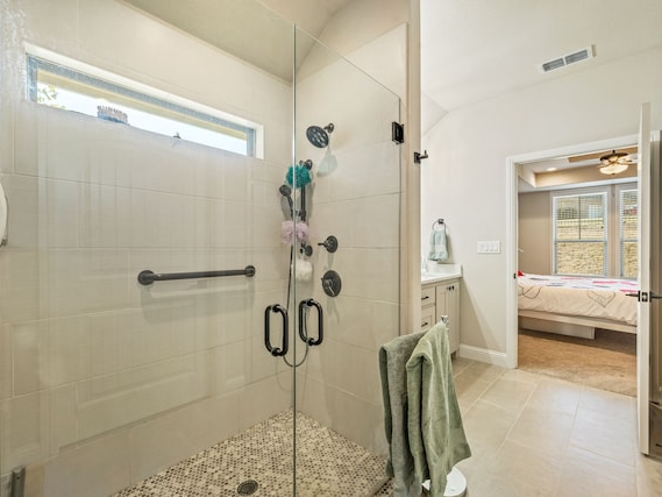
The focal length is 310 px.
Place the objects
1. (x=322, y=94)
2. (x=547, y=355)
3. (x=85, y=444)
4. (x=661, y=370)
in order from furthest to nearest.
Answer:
(x=547, y=355), (x=661, y=370), (x=322, y=94), (x=85, y=444)

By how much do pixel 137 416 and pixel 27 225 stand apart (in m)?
1.00

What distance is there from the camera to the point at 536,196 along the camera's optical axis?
20.5 ft

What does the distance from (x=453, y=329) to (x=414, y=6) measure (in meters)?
2.67

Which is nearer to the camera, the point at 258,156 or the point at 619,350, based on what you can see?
the point at 258,156

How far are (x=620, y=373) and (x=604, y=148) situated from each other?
79.9 inches

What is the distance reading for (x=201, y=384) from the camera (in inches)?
69.5

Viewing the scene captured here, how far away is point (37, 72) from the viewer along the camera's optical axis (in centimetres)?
122

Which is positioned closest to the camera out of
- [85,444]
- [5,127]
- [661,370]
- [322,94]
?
[5,127]

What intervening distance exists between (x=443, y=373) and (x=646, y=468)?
1277 mm

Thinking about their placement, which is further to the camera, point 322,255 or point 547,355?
point 547,355

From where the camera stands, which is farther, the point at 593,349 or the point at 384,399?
the point at 593,349

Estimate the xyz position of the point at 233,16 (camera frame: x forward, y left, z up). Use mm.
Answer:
(1721, 540, 1288)

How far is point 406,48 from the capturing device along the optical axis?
1616 millimetres

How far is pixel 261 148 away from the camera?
196 cm

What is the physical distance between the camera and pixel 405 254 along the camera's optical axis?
5.49 ft

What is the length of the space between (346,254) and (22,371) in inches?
59.1

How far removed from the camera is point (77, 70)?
1.34 meters

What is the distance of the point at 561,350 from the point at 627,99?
2.54 m

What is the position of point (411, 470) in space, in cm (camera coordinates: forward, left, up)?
(127, -34, -92)

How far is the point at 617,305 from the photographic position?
3.31m

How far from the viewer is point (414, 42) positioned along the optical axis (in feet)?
5.34

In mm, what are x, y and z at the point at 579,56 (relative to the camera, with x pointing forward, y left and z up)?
(2424, -2004, 1542)
